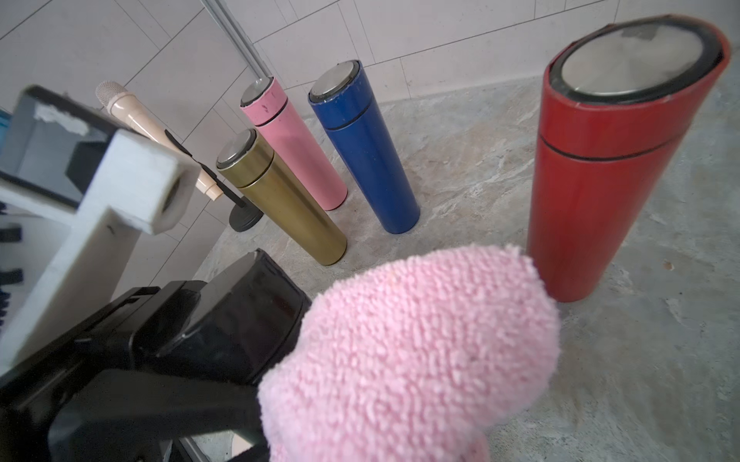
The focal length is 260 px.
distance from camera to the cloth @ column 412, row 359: 5.1cm
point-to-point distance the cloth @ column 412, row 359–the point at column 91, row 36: 80.7cm
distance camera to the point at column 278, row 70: 67.8cm
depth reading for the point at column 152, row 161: 9.5cm
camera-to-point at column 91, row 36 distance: 50.8cm
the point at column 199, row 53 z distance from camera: 64.4cm
